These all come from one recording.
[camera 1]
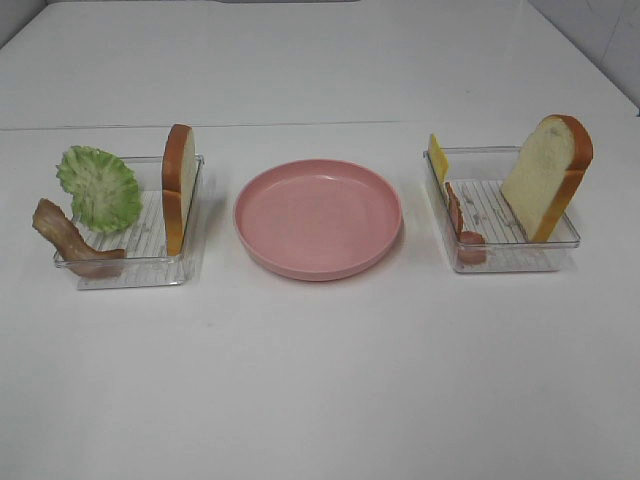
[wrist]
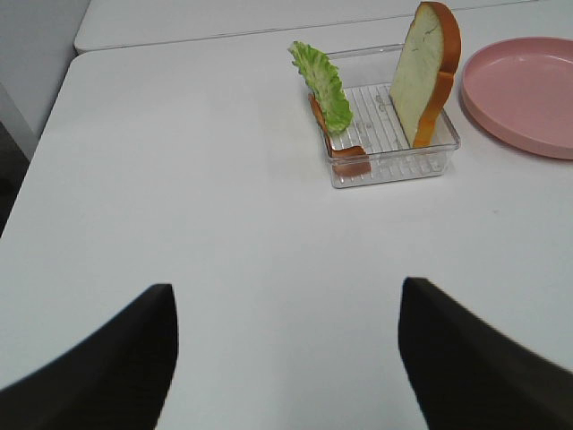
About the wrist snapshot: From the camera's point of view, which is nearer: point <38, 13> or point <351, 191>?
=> point <351, 191>
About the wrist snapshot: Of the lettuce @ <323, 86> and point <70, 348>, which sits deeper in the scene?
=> the lettuce @ <323, 86>
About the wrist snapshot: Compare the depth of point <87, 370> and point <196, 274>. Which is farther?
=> point <196, 274>
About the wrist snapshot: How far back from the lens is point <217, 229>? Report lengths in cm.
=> approximately 44.9 centimeters
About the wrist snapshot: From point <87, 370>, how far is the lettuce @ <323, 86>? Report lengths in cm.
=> approximately 46.8 centimeters
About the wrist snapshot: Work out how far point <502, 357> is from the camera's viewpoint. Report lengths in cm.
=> approximately 7.9 centimeters
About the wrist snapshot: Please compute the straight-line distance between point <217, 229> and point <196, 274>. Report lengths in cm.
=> approximately 5.3 centimeters
